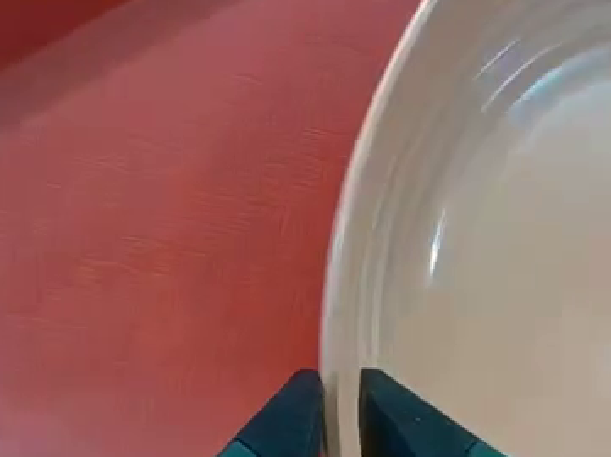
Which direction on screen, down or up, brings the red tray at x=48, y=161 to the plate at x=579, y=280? down
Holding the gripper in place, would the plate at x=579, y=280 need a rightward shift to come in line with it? no
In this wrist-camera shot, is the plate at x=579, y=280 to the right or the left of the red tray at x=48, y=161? right
